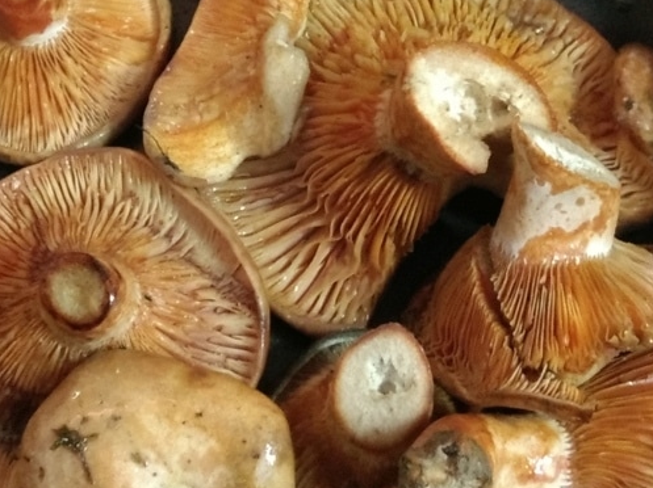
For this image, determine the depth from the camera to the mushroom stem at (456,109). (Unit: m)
0.33 m
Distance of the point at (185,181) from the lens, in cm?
34 cm
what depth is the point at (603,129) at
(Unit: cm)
35 cm
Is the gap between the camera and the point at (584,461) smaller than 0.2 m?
no
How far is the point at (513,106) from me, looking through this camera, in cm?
33 cm
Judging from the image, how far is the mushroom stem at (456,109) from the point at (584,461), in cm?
6 cm
